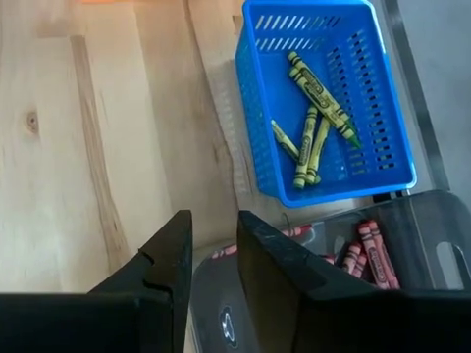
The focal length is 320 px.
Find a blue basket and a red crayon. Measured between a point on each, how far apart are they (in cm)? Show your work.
Blue basket: at (324, 28), depth ≈ 27.0 cm
Red crayon: at (374, 259), depth ≈ 26.5 cm
Offset across the image ≈ 19.8 cm
Depth offset = 27.0 - 26.5 = 0.5 cm
Straight-line distance = √(offset across the image² + depth offset²) = √(19.8² + 0.5²) = 19.8 cm
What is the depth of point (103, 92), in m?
0.254
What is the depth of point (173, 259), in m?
0.071
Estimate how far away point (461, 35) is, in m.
1.522
